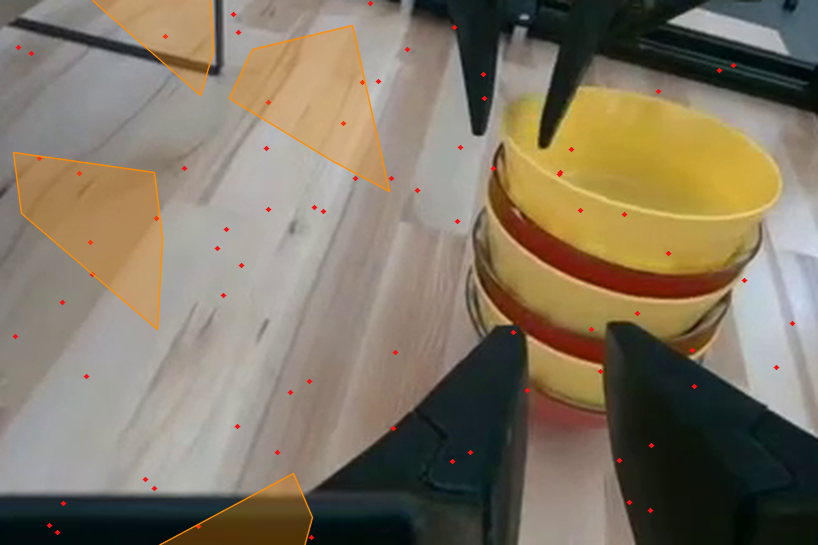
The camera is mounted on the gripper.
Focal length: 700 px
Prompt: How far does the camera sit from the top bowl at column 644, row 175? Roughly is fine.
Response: around 336 millimeters

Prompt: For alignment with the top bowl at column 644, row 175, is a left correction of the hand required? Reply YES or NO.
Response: NO

